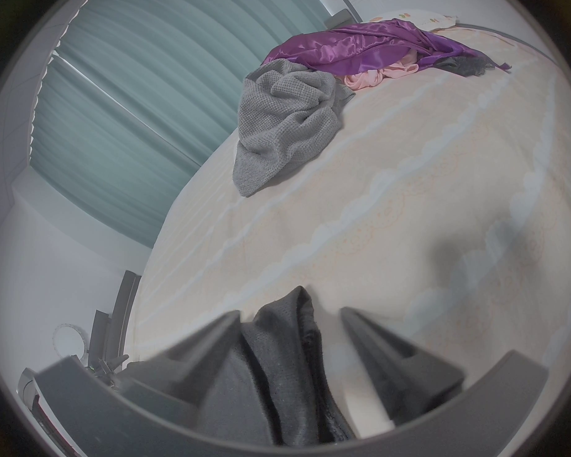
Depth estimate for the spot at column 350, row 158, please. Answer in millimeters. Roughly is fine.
Approximately 140 mm.
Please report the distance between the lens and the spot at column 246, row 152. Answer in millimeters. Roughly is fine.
Somewhere near 212 mm.
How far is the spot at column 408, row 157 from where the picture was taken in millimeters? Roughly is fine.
Estimated at 101 mm.
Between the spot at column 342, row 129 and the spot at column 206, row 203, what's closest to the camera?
The spot at column 342, row 129, it seems.
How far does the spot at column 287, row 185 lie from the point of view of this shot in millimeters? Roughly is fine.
Maybe 180 mm.
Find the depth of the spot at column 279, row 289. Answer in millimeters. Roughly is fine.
Depth: 121 mm.
